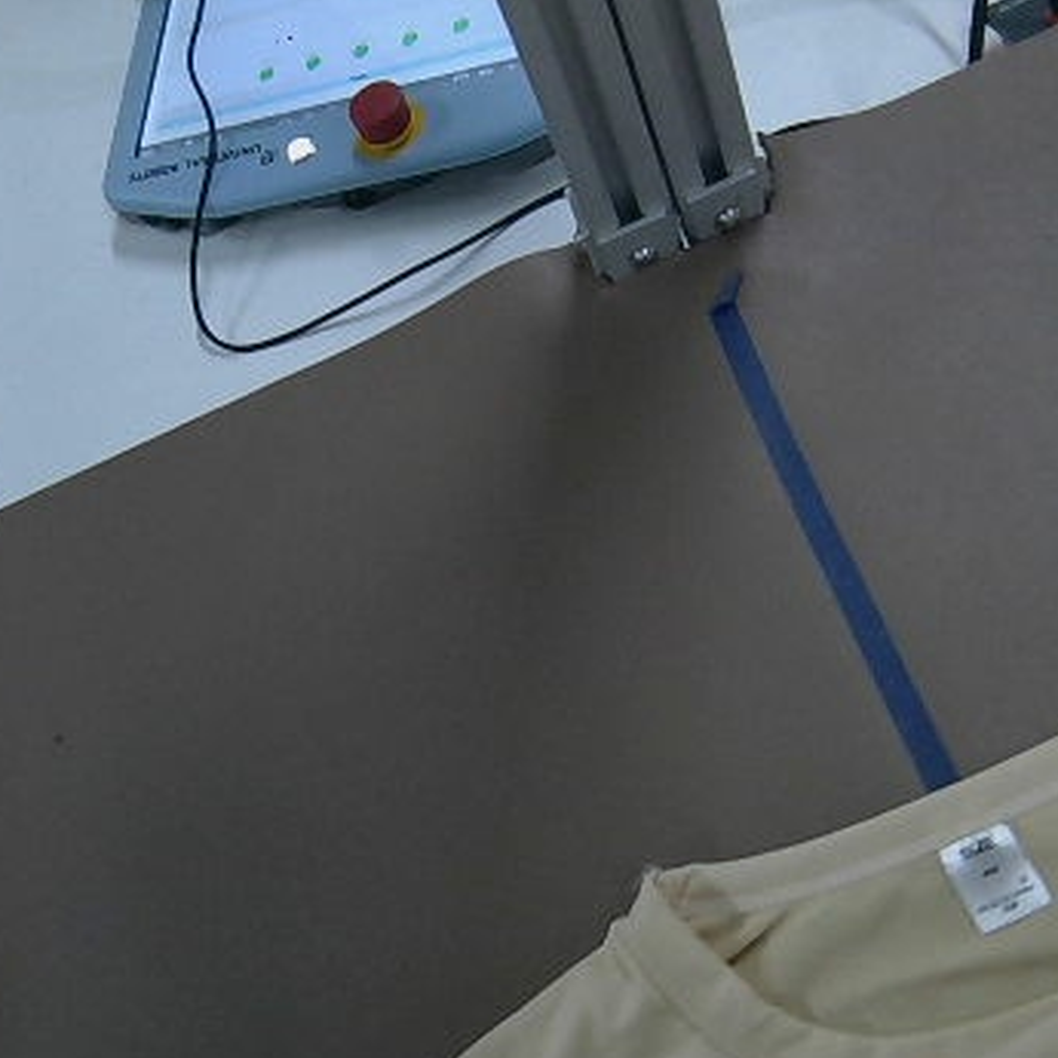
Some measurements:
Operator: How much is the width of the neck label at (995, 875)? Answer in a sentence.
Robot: To grasp the neck label at (995, 875), the gripper must open about 0.02 metres.
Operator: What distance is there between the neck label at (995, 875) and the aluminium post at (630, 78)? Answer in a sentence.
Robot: The estimated distance from the aluminium post at (630, 78) to the neck label at (995, 875) is 0.26 metres.
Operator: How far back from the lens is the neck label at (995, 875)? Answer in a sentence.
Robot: Relative to the camera, the neck label at (995, 875) sits at a depth of 0.39 metres.
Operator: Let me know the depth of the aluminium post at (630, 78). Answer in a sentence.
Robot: Judging by eye, the aluminium post at (630, 78) is 0.44 metres from the camera.
